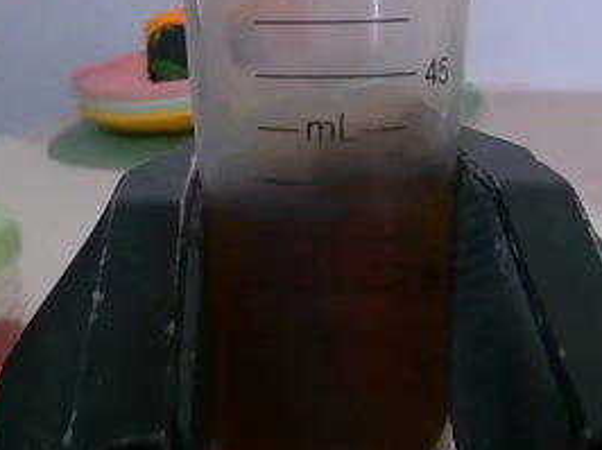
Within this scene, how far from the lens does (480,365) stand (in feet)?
0.262

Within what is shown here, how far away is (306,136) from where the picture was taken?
0.252ft

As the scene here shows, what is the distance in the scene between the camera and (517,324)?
0.227 feet

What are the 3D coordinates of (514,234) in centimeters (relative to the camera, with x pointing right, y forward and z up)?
(1.7, 7.6, 0.0)

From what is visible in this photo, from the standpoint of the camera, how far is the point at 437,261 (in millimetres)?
85

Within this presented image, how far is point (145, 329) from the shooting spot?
0.066 metres

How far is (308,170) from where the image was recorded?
0.078 m

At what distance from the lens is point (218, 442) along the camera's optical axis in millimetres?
89

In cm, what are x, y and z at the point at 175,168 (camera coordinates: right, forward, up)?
(-1.2, 8.8, 0.6)

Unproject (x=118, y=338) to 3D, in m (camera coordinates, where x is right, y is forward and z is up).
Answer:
(-0.013, 0.065, -0.008)

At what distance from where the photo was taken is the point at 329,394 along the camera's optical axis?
0.085m

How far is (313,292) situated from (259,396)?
0.012 meters

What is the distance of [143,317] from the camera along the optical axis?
6.7cm
